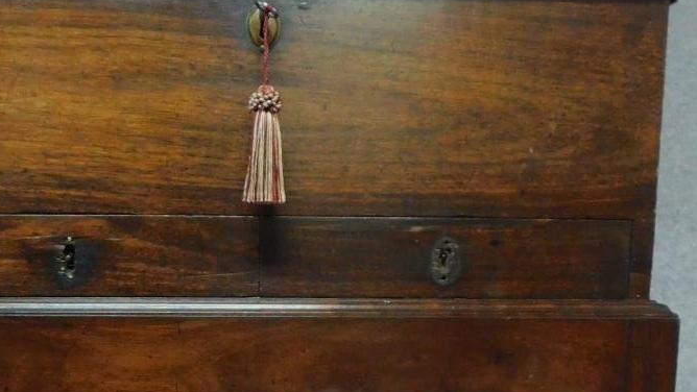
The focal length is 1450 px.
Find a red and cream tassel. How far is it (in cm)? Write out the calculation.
Location: (265, 132)
Endpoints: (264, 203), (265, 3)
Size in the image = √((265 − 264)² + (203 − 3)²) = 200 px
Actual size ≈ 14.6 cm
Depth = focal length × actual size ÷ size in the image = 1450 × 14.6 ÷ 200 = 105.8 cm
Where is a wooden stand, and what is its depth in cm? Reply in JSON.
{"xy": [251, 372], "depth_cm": 111.8}
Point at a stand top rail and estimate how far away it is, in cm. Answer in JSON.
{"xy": [229, 310], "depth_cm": 110.6}
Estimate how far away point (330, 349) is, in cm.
111.5
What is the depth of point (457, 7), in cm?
108.0
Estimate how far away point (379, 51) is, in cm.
108.5
